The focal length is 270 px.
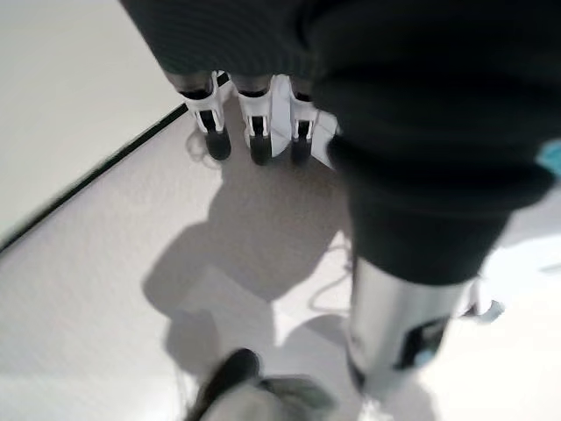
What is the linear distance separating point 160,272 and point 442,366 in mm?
577

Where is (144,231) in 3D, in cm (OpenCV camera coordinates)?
(-24.5, 0.1, 50.6)

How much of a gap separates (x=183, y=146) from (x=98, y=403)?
1.544 ft

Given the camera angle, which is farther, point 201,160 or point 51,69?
point 201,160

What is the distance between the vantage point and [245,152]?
60.2cm

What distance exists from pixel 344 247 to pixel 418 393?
0.307 metres

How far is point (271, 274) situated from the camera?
538mm

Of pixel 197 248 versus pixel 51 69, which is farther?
pixel 197 248

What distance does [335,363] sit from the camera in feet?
1.671

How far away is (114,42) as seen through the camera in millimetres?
399

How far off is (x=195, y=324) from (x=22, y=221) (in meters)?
0.335

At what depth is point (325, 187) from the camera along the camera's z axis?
623 mm

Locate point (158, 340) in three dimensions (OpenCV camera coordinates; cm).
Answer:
(-19.5, 18.2, 45.2)

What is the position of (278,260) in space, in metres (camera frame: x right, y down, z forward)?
(0.005, 0.059, 0.551)

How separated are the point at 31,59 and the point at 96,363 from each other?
421 mm

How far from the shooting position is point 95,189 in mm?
506

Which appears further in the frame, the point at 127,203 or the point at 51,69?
the point at 127,203

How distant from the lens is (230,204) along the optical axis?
56.3cm

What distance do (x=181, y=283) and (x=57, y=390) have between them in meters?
0.221

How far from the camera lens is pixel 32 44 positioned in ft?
1.048

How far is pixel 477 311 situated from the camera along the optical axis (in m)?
0.531
